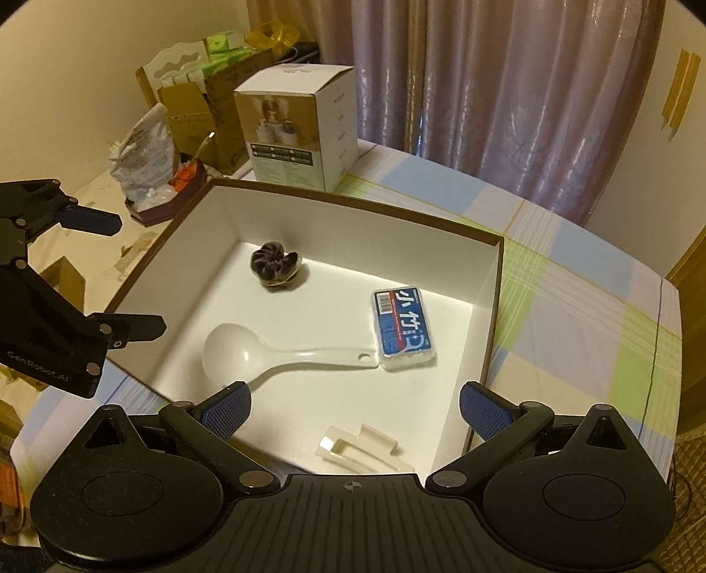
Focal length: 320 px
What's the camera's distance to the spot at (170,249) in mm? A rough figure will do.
329

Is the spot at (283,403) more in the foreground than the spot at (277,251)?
yes

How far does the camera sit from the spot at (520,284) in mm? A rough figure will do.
394

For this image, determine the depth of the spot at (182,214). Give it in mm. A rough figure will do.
332

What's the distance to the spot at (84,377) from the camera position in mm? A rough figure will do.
109

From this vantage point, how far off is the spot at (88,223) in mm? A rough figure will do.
179

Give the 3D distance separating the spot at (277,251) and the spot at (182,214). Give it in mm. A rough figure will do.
127

